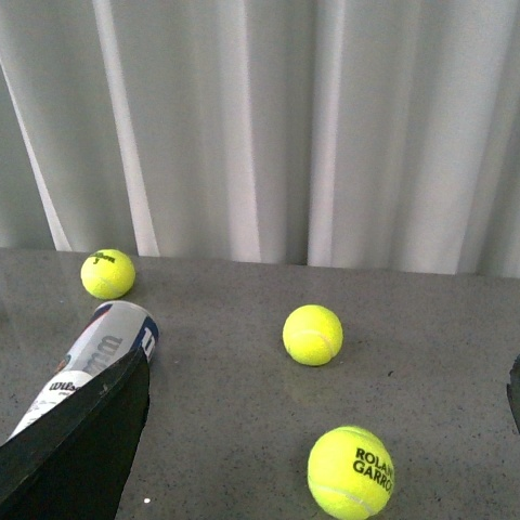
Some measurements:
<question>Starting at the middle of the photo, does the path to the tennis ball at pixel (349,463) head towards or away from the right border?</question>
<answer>Towards.</answer>
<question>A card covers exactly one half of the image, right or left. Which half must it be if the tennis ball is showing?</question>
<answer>Left.</answer>
